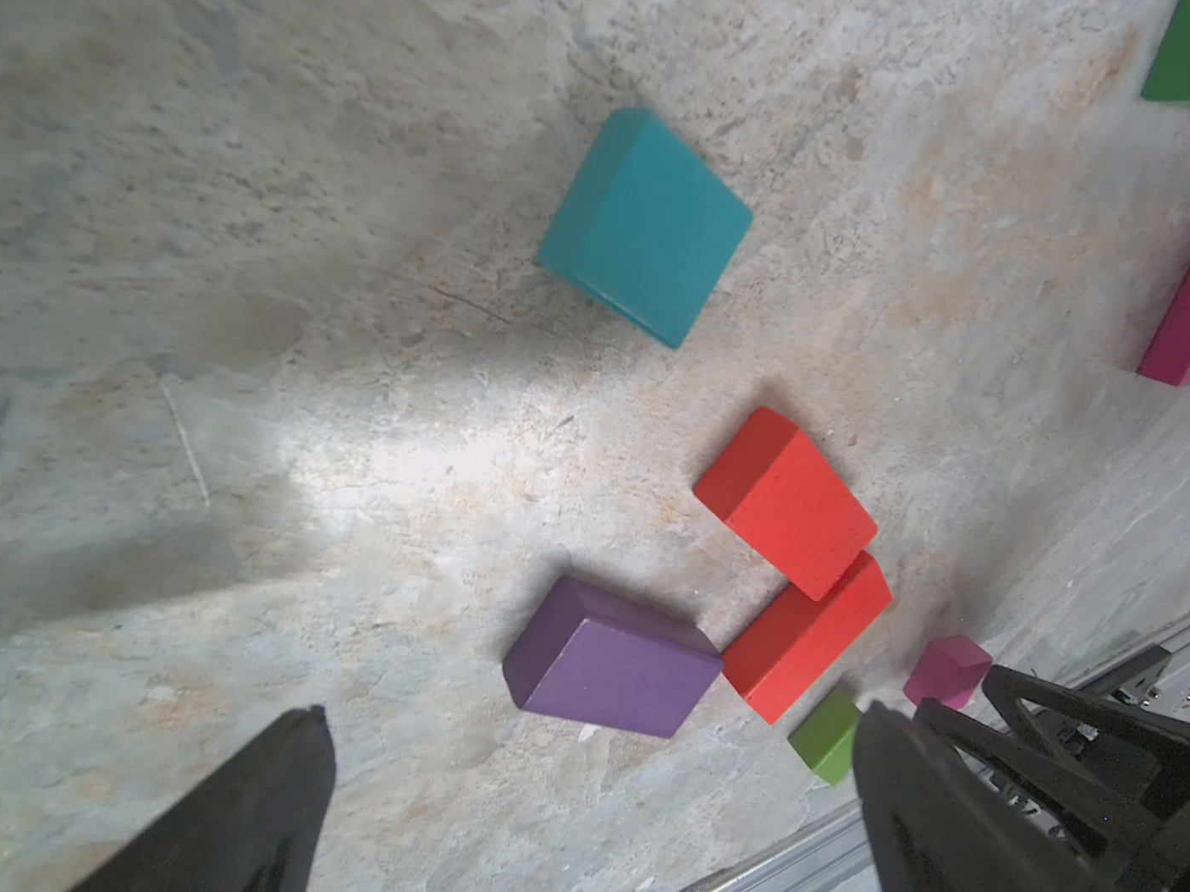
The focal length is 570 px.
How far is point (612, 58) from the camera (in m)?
0.100
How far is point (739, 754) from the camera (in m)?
0.223
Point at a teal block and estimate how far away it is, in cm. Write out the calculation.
Position in the image: (645, 228)
Opposite edges: (575, 178), (725, 268)
Size in pixels = sqrt((725 - 575)^2 + (268 - 178)^2) = 175 px
Actual size: about 3.2 cm
Depth = focal length * actual size / size in pixels = 570 * 3.2 / 175 = 10.4 cm
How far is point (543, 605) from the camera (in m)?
0.142
